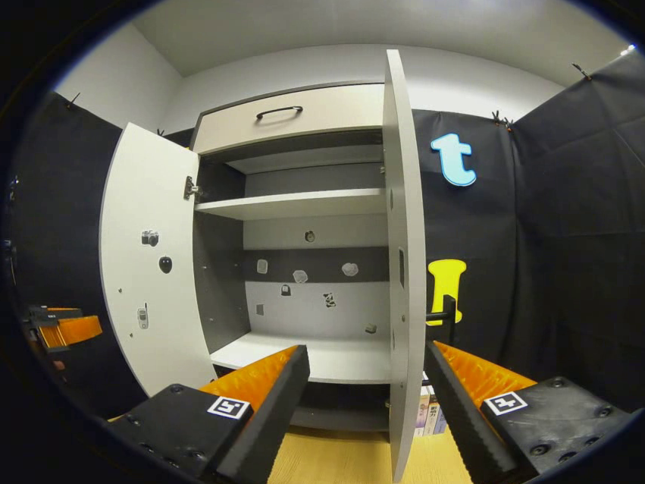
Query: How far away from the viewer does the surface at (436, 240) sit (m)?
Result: Its depth is about 0.737 metres.
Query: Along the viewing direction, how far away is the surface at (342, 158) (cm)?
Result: I'd estimate 55.8 centimetres.
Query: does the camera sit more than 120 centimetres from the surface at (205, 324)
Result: no
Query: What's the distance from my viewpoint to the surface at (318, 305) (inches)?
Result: 26.0 inches or so.
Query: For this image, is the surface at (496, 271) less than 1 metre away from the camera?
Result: yes
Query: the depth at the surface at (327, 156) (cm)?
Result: About 54.4 centimetres.
